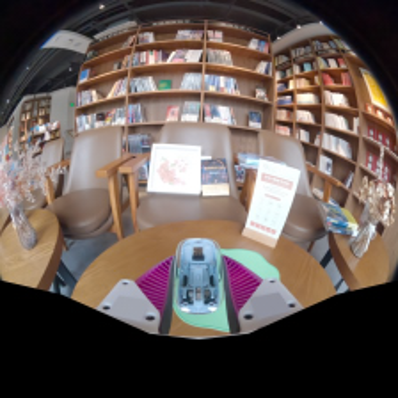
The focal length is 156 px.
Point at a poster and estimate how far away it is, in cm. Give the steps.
Pixel: (174, 169)
Endpoints: (149, 169), (200, 169)
Size in the image = 200 - 149 = 51 px
Actual size ≈ 28.6 cm
Distance from the camera = focal length × actual size / size in the image = 156 × 28.6 / 51 = 87.5 cm
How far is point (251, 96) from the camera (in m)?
1.728
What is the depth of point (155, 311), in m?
0.067
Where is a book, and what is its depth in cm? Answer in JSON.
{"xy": [216, 174], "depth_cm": 88.1}
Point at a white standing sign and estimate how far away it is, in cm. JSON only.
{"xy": [271, 202], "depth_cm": 36.0}
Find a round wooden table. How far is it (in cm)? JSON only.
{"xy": [125, 258], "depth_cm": 31.8}
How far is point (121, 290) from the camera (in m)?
0.082
